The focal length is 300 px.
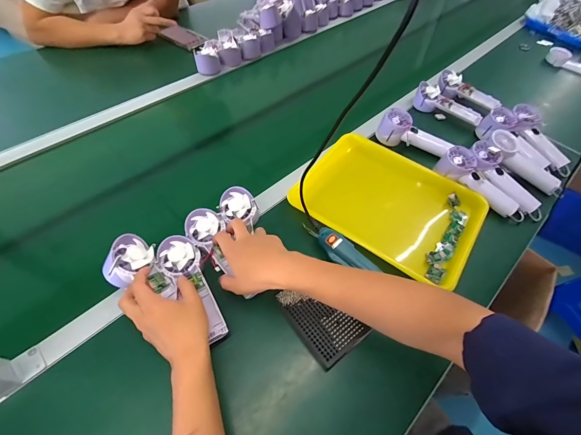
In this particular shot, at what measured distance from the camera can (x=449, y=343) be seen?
1.094 feet

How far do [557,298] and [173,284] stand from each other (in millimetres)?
1342

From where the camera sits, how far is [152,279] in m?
0.464

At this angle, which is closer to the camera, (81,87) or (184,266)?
(184,266)

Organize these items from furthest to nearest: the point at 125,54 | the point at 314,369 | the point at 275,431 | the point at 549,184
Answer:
the point at 125,54 → the point at 549,184 → the point at 314,369 → the point at 275,431

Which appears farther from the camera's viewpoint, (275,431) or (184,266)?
(184,266)

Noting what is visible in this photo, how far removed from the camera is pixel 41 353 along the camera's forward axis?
0.441 m

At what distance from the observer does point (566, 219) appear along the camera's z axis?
127.3cm

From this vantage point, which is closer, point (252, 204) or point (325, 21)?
point (252, 204)

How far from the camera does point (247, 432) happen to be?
390 mm

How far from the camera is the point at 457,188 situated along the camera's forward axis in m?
0.605

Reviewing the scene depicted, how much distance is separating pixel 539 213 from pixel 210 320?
0.659 meters

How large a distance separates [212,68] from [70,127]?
378mm

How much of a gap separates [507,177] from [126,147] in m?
1.113

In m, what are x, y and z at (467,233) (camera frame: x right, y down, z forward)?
(0.333, 0.031, 0.550)

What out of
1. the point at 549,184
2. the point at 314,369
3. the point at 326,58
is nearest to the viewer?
the point at 314,369

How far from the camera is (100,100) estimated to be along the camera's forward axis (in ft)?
3.420

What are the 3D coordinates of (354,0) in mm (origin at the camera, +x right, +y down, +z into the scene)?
(222, -750, 1049)

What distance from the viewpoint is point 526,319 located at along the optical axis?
0.814 m

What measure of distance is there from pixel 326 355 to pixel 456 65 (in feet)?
4.301

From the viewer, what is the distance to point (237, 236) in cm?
47.0

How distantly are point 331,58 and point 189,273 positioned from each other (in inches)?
40.51

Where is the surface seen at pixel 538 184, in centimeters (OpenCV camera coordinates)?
(53.8, -7.0, 62.9)
